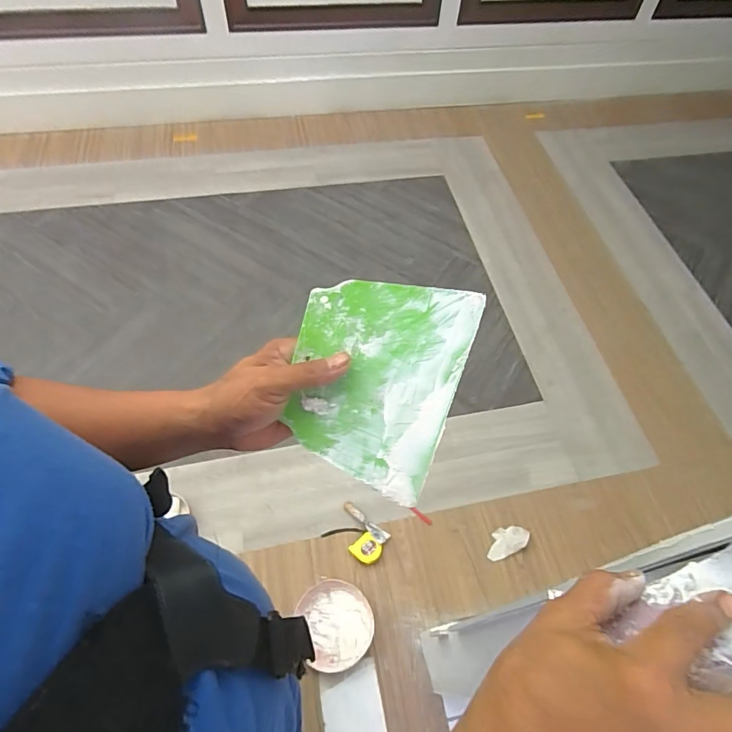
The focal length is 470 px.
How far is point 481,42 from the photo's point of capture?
7.352ft

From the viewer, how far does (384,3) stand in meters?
2.075

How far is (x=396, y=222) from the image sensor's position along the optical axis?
2.028 m

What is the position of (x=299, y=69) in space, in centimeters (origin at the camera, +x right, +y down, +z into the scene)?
(-30.8, -137.4, 222.3)

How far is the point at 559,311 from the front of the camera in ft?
6.083

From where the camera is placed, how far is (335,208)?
2.069 m

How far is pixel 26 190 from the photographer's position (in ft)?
6.253

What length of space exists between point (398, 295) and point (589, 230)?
210.5 cm

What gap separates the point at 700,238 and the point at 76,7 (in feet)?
9.111

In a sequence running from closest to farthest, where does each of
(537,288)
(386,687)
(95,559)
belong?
(95,559) < (386,687) < (537,288)

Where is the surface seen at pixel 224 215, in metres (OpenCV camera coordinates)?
(-0.584, -0.625, 1.980)

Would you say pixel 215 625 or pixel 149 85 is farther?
pixel 149 85

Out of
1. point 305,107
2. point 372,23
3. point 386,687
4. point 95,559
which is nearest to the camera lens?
point 95,559

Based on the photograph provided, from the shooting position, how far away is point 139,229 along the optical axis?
6.318 ft

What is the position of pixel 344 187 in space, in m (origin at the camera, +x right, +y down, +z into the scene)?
(-0.095, -0.794, 2.118)

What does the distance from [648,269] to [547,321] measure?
609 mm

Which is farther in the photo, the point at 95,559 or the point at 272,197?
the point at 272,197

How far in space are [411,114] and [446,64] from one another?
264 millimetres

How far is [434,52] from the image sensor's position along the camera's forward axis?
2252 mm

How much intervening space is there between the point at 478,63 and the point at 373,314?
2500mm

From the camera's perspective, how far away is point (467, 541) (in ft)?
4.413

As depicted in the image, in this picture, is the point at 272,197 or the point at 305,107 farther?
the point at 305,107

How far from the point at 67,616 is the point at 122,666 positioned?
0.035 m
